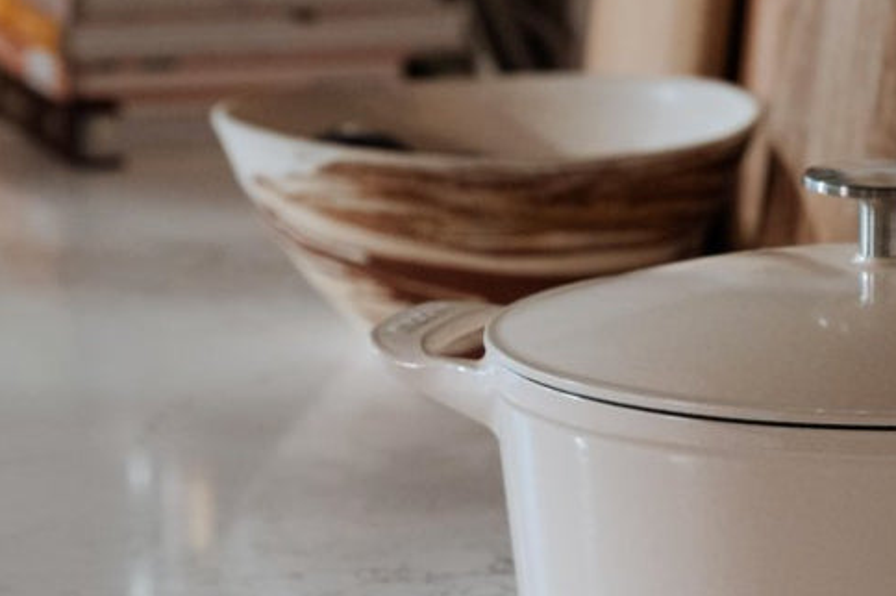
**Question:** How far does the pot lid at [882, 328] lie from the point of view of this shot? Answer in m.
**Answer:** 1.516m

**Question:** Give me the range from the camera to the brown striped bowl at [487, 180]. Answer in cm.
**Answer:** 187.0cm

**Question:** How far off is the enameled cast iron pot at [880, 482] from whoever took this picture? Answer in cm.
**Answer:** 147.7cm

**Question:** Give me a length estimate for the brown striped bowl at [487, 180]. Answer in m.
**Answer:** 0.199m

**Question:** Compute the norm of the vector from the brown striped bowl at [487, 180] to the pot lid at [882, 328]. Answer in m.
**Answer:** 0.391m

